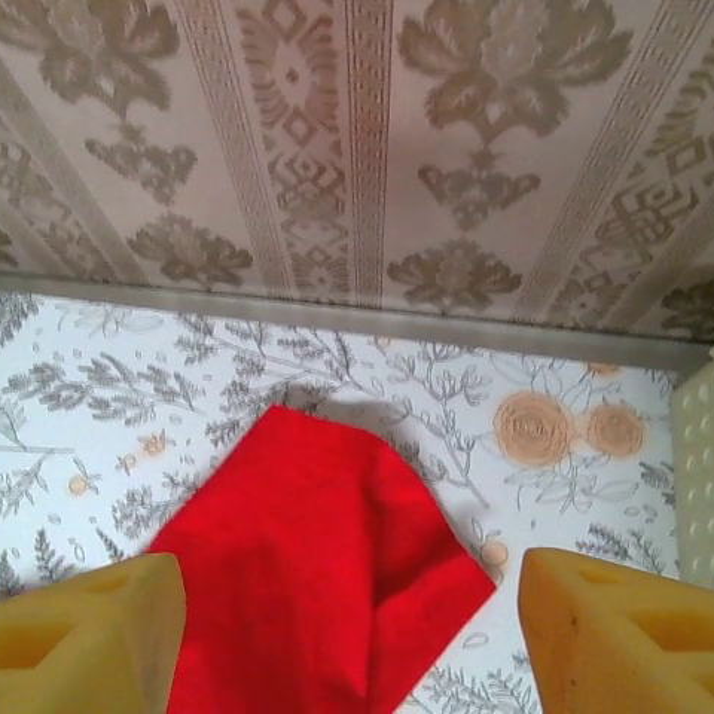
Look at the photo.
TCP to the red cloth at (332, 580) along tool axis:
125 millimetres.
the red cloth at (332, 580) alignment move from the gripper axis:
6 millimetres to the left; 131 millimetres down.
